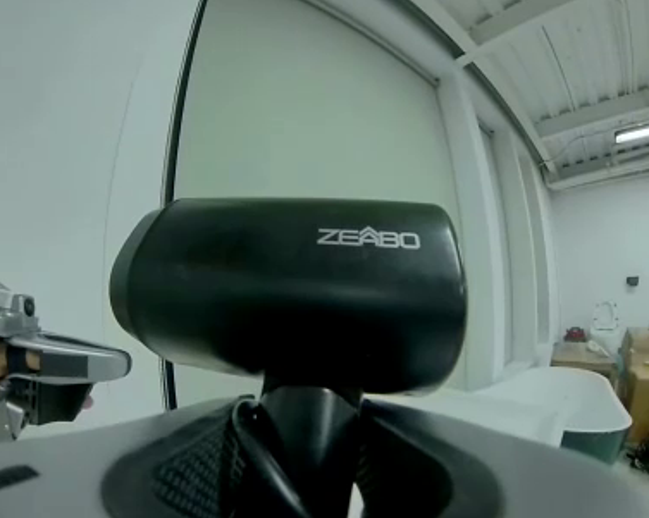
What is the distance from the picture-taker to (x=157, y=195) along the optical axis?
0.441m

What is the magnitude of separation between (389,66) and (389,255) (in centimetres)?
177.7

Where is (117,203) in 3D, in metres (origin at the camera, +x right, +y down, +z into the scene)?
(-0.381, -0.108, 0.395)

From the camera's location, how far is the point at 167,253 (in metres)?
0.094

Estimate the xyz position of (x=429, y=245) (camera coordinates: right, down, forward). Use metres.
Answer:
(0.040, -0.005, 0.097)

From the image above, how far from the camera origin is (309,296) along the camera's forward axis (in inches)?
3.55

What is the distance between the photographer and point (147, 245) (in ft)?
0.311

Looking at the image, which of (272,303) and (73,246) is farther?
(73,246)

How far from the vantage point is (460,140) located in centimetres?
160.3

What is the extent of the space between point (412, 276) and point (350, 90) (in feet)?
4.177

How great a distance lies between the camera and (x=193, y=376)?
0.565 m

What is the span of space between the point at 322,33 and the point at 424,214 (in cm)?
144.4

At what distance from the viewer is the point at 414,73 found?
1.571m

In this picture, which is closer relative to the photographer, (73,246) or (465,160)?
(73,246)

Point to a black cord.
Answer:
(278, 491)

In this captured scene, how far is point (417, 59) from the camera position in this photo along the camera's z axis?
59.92 inches

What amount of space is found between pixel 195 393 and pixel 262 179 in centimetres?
62.7

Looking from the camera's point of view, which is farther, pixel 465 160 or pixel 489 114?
pixel 489 114
